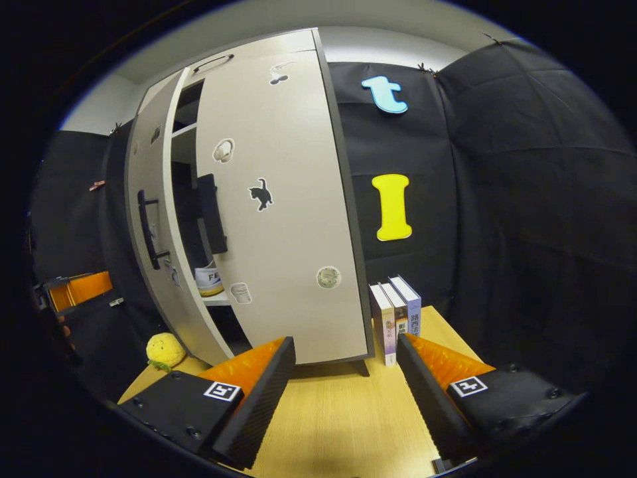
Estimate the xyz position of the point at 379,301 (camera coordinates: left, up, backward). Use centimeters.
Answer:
(-14.9, -17.6, -48.6)

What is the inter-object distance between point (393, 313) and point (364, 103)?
890 mm

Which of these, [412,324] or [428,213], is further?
[428,213]

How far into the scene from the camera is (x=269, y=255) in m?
0.35

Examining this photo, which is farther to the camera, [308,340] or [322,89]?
[308,340]

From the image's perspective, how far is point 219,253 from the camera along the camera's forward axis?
0.34m

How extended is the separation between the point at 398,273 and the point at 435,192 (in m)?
0.42

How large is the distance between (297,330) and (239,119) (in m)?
0.46

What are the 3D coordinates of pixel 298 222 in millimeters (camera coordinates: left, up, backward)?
(33, 31, -344)

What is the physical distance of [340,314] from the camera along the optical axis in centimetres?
38.5

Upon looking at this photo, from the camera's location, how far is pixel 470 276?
2.467ft

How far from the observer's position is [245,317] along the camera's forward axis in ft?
1.22

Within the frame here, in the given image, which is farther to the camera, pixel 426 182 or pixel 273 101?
pixel 426 182

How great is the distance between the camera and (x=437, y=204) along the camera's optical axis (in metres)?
0.79

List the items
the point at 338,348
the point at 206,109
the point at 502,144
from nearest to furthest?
the point at 206,109
the point at 338,348
the point at 502,144

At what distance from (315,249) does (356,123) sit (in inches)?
26.40

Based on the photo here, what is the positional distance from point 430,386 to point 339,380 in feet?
1.68

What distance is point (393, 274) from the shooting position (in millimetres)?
823

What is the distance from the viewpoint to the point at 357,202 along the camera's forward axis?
764mm

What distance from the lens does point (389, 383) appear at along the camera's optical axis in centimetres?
38.8

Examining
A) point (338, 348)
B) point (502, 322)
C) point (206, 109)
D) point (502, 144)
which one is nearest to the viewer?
point (206, 109)

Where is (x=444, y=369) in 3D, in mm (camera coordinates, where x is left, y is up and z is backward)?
(-63, -77, -74)

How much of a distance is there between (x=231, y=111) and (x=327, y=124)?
0.18 meters
